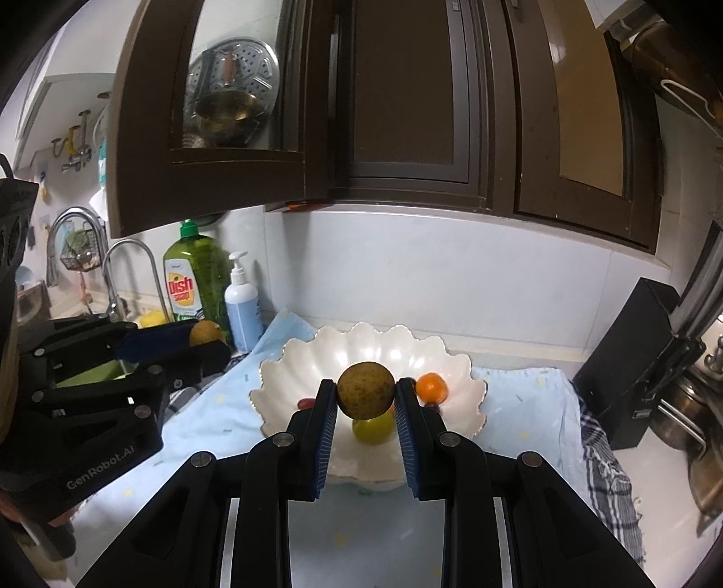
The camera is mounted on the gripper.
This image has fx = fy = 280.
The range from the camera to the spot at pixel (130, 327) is 114 millimeters.
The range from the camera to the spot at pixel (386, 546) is 191 millimeters.
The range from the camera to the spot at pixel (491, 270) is 387 millimeters.
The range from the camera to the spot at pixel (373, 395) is 110 millimeters.
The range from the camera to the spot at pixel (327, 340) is 433 millimeters.
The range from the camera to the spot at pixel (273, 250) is 458 millimeters.
